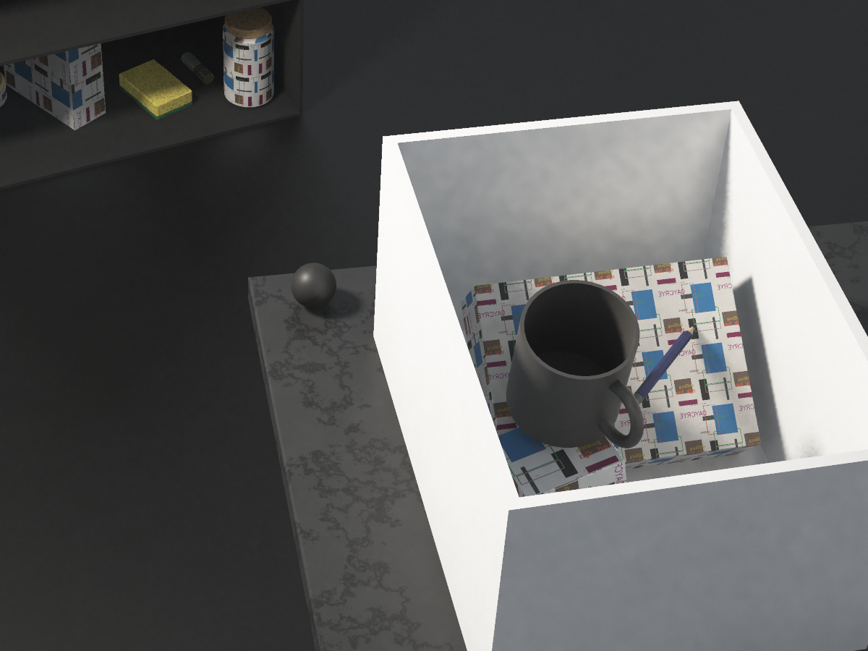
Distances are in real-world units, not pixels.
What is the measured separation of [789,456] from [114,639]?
94.7 centimetres

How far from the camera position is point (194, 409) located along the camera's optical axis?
254.7 centimetres

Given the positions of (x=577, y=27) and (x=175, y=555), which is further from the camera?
(x=577, y=27)

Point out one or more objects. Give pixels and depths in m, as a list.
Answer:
- ball [313, 285]: 1.761 m
- mug [579, 346]: 1.587 m

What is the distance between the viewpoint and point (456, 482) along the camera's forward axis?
149.1 cm

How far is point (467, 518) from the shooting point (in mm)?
1468

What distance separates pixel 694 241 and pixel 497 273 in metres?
0.177

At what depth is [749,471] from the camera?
137.4 centimetres

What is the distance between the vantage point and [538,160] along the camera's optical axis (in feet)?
5.440

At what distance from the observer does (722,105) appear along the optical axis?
1670 mm

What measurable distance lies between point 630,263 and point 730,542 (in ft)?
1.330

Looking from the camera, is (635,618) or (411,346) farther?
(411,346)

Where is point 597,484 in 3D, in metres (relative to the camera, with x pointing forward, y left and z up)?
(1.544, -0.124, -0.121)

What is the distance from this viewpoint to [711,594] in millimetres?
1454

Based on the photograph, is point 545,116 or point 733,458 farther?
point 545,116

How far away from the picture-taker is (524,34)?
3.171 m

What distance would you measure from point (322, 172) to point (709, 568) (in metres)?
1.559

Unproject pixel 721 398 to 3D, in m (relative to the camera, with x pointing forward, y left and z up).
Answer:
(1.630, -0.230, -0.058)
